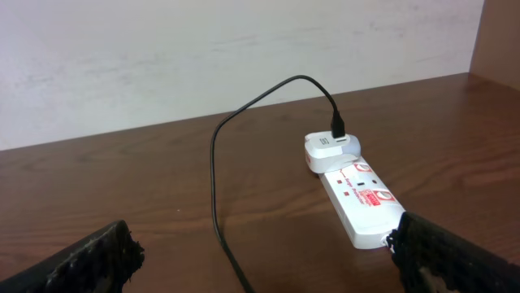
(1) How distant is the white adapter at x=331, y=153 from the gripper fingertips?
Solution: About 254 mm.
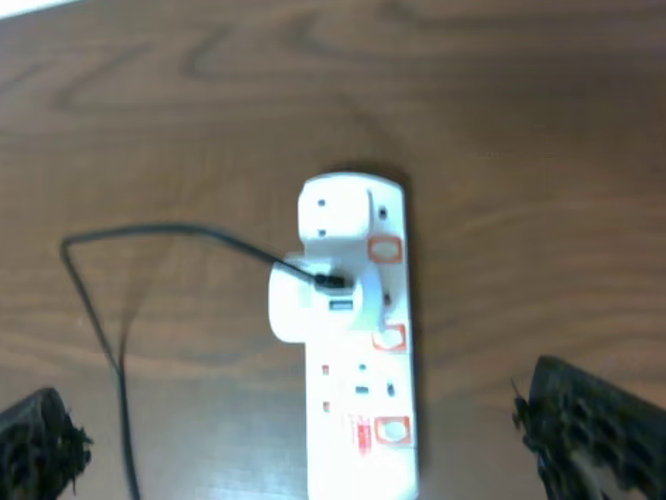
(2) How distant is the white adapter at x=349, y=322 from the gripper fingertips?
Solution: About 170 mm.
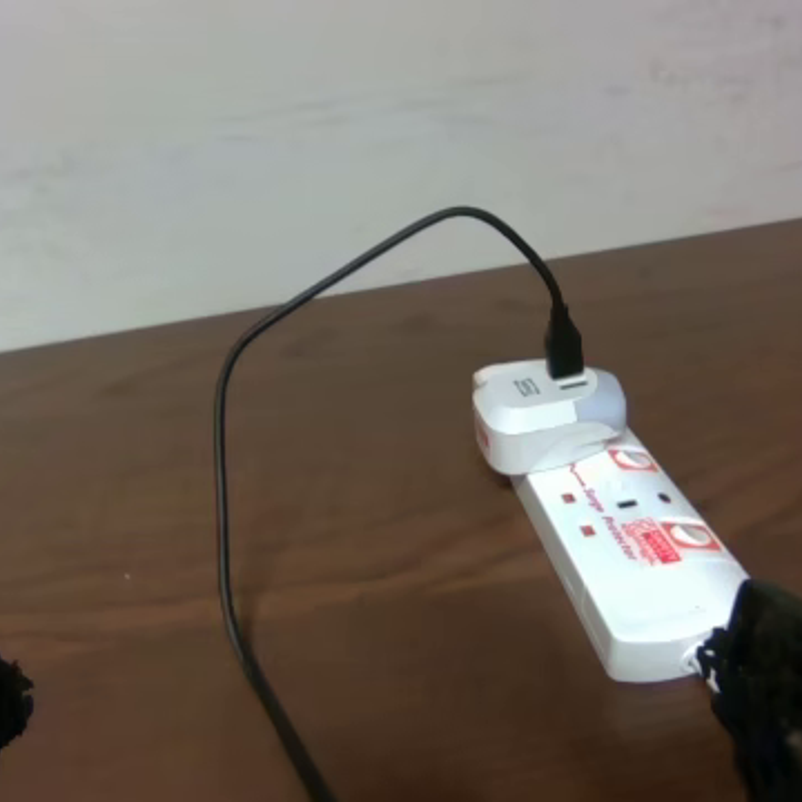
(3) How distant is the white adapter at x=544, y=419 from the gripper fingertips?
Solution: About 254 mm.
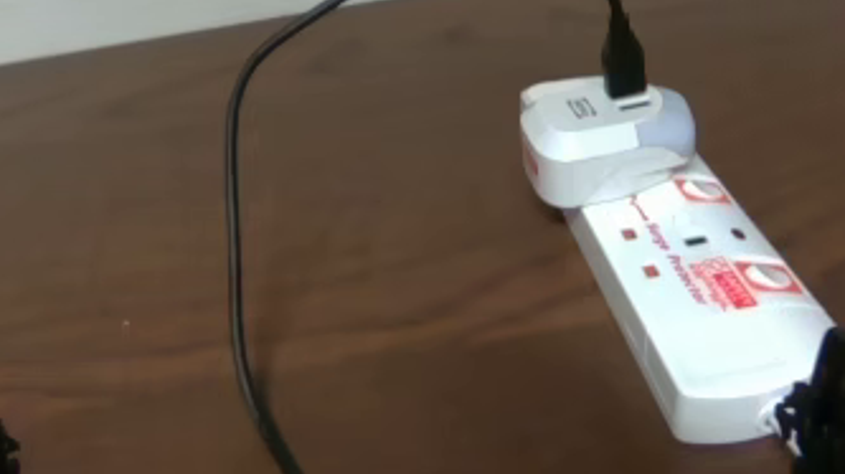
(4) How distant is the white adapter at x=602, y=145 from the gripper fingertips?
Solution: About 254 mm.
